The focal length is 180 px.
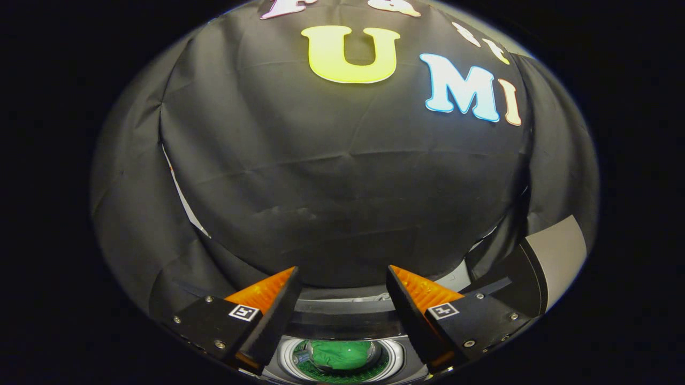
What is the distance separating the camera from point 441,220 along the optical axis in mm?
740

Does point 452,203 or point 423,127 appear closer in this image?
point 423,127

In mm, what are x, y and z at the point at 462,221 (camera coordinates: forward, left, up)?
(759, -597, -127)

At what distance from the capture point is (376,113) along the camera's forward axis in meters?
0.496

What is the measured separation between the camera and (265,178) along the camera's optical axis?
1.690 feet

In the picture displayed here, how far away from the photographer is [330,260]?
2.487 feet

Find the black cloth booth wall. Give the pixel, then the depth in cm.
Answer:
(342, 176), 58.9 cm

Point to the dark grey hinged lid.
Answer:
(345,325)

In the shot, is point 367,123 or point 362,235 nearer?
point 367,123

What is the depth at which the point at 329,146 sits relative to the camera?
529mm

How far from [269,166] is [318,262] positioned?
52.4 centimetres

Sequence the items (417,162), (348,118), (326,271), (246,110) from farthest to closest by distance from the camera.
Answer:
(326,271) → (417,162) → (348,118) → (246,110)

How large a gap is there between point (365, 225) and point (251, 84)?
2.361ft

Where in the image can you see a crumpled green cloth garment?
[342,354]

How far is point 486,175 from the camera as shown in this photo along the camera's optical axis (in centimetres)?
62.3

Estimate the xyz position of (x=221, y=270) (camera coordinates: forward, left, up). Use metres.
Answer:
(0.506, 0.494, -0.323)

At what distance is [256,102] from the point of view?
39.1 cm

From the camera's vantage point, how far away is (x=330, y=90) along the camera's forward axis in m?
0.439

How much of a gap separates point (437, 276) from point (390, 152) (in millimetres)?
1015

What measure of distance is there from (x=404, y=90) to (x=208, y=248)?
36.99 inches
